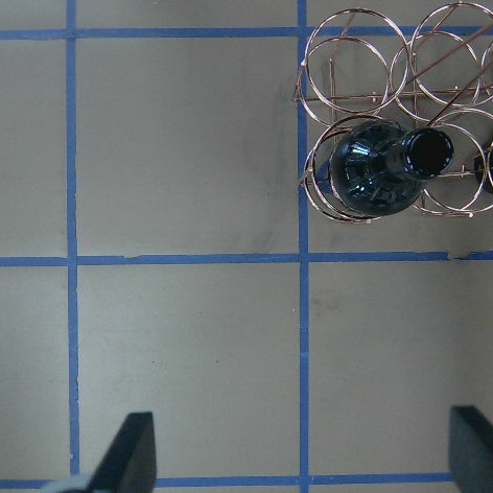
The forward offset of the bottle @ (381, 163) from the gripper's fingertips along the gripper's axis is 6in.
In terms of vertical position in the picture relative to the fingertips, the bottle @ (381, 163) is further up.
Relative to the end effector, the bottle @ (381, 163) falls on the right.
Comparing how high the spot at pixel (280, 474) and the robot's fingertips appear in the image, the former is lower.
